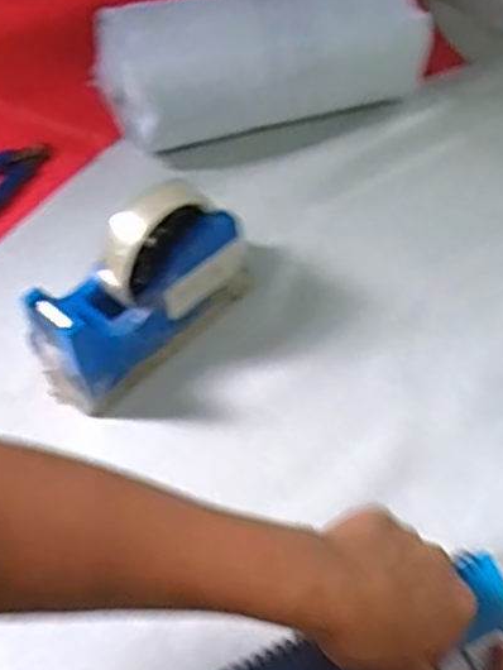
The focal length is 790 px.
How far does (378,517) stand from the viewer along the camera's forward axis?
386 millimetres

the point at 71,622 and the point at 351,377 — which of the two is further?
the point at 351,377

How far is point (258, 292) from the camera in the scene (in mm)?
604

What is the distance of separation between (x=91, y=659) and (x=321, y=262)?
1.086ft

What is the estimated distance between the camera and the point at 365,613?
13.05 inches

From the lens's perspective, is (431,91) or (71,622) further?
(431,91)

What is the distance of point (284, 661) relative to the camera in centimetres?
40.5

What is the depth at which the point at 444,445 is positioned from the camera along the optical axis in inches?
21.23

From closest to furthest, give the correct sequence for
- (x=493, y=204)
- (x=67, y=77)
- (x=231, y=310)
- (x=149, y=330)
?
(x=149, y=330) → (x=231, y=310) → (x=493, y=204) → (x=67, y=77)

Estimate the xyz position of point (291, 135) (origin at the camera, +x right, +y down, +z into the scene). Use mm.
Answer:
(34, -164, 677)

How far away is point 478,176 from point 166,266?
0.957ft

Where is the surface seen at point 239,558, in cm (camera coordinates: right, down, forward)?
(-0.5, 9.2, 32.1)

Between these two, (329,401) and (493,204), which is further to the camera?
(493,204)

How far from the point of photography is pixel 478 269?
2.047 ft

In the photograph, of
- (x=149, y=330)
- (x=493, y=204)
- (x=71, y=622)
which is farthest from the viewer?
(x=493, y=204)

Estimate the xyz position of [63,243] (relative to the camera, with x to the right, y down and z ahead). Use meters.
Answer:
(-0.145, -0.070, 0.632)

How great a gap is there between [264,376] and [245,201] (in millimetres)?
149

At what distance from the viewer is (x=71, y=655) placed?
0.462 meters

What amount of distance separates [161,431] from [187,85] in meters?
0.273

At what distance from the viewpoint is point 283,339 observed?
0.584 m

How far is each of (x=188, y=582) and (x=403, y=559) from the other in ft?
0.348

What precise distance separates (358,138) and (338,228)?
97mm

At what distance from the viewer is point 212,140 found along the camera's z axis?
2.184 feet
